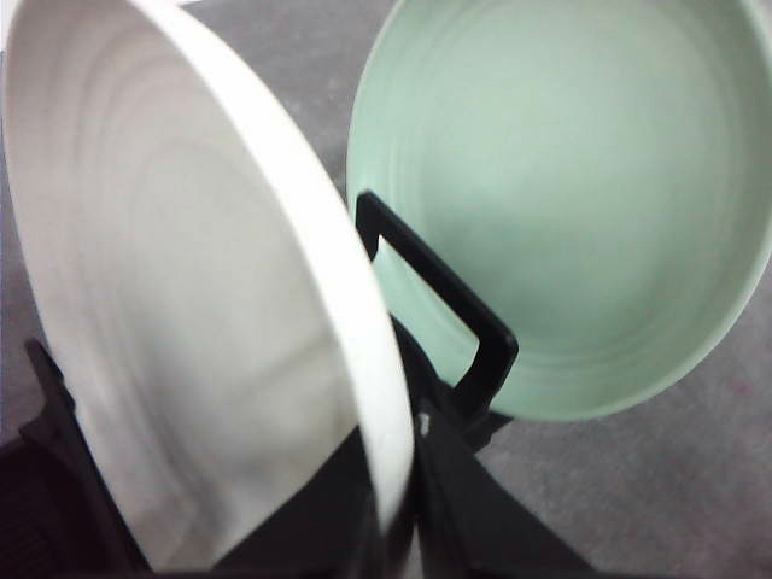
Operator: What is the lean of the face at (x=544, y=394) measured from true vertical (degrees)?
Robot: about 47 deg
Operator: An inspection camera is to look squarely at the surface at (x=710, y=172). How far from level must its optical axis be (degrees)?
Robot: about 14 deg
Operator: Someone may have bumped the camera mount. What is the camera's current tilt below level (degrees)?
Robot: about 53 deg
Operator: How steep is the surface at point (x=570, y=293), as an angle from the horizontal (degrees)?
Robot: about 60 deg
